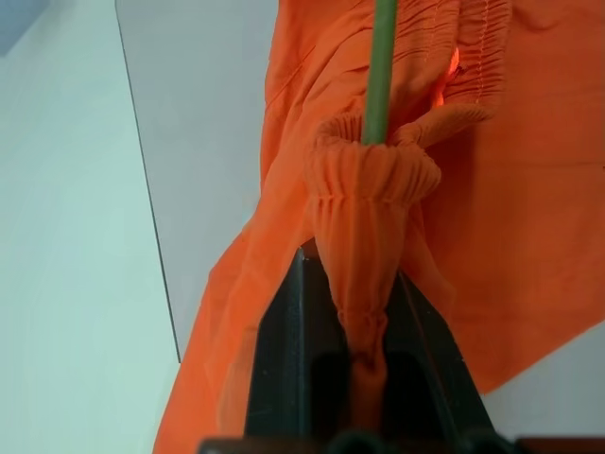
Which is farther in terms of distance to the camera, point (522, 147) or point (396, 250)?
point (522, 147)

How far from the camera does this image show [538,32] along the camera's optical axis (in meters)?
0.198

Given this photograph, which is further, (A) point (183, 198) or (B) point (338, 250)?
(A) point (183, 198)

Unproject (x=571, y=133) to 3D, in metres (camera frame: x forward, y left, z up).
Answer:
(0.196, -0.143, 0.050)

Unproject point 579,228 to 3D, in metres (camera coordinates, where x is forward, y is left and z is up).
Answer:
(0.186, -0.140, 0.000)

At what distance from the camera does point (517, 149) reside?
0.200 m

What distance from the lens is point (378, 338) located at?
0.205 feet

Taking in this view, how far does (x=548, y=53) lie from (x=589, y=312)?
13.7 cm

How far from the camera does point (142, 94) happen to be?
1.326 ft

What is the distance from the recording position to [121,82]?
0.437 metres

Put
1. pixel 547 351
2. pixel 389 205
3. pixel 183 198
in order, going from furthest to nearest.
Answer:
pixel 183 198, pixel 547 351, pixel 389 205

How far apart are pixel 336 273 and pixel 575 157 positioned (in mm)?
193

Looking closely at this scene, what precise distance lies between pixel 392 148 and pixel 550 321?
0.174 m

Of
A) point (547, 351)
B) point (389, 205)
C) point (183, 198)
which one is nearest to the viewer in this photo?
point (389, 205)

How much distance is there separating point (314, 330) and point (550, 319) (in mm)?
176

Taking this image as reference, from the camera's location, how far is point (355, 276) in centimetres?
6.3

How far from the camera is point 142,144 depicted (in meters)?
0.387

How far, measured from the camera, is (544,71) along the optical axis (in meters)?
0.200

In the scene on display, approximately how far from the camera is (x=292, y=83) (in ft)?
0.661

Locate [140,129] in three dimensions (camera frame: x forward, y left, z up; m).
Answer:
(0.394, 0.172, 0.106)

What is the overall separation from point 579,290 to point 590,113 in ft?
0.303

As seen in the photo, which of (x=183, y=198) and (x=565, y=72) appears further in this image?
(x=183, y=198)

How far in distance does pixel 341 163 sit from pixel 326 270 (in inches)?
0.73
